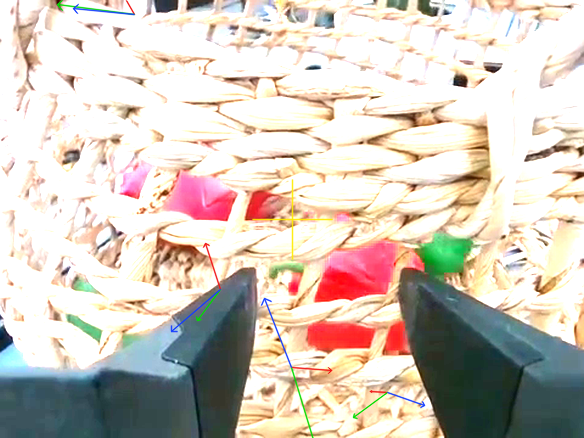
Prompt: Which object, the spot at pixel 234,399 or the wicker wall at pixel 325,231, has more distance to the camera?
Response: the wicker wall at pixel 325,231

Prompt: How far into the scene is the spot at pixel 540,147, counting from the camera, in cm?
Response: 10 cm

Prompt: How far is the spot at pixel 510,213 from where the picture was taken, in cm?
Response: 10 cm

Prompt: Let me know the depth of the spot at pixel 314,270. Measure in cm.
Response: 11 cm

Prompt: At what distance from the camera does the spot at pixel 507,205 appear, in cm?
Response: 10 cm

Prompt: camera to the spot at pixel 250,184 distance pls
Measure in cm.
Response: 10 cm

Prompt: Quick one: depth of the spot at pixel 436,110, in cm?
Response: 10 cm

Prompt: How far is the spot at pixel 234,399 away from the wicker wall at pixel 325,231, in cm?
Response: 5 cm

